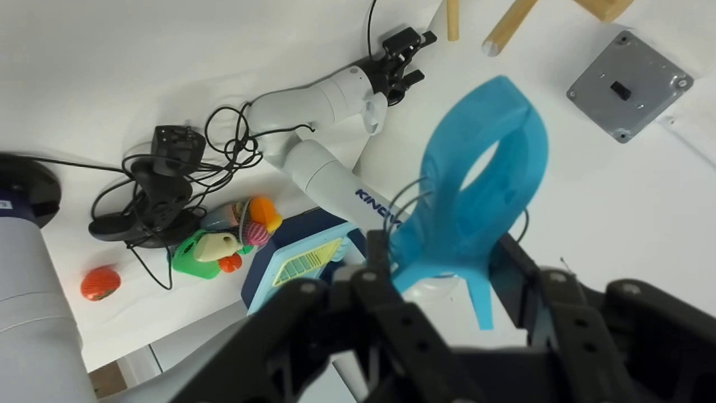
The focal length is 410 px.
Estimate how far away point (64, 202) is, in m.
0.573
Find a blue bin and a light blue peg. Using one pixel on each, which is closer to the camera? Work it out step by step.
Blue bin: at (280, 262), depth ≈ 99.1 cm
Light blue peg: at (447, 235), depth ≈ 15.0 cm
Depths: 15.0 < 99.1
Closer to the camera: light blue peg
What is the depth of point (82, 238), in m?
0.655
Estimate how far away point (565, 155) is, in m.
0.669
